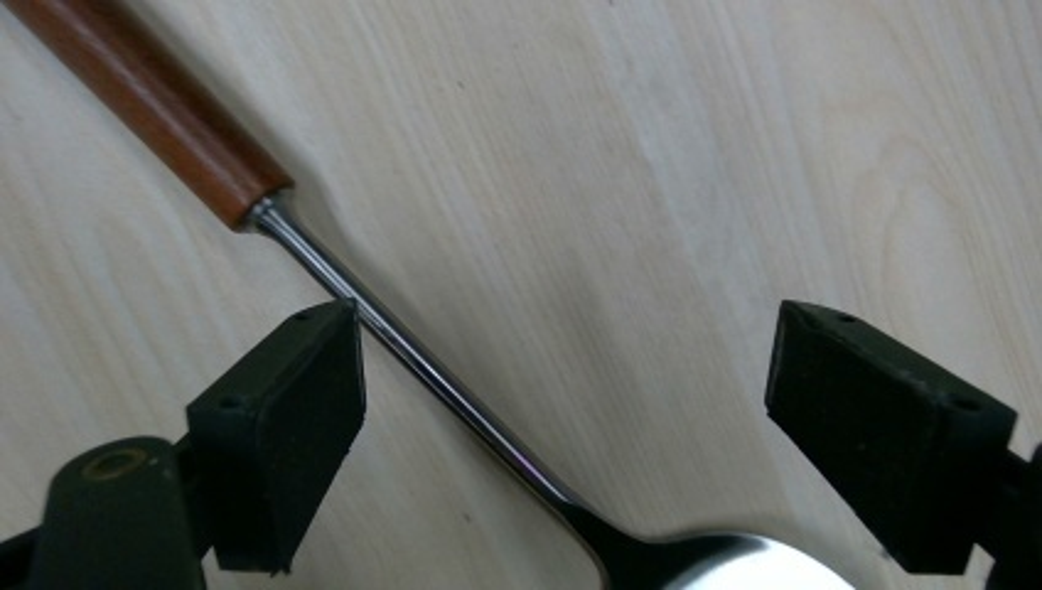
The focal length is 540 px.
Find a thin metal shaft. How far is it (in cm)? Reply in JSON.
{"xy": [274, 220], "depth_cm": 12.3}
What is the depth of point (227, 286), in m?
0.131
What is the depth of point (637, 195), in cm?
14.0
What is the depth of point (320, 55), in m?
0.128
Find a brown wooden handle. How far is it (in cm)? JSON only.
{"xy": [92, 30], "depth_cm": 11.4}
